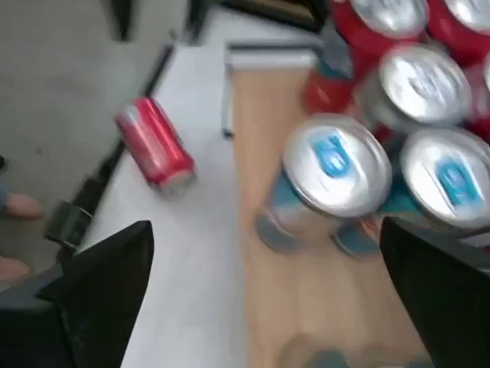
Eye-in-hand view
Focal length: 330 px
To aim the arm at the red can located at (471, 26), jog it 5.8 inches right and 3.0 inches up.
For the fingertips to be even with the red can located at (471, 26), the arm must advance 5.6 inches.
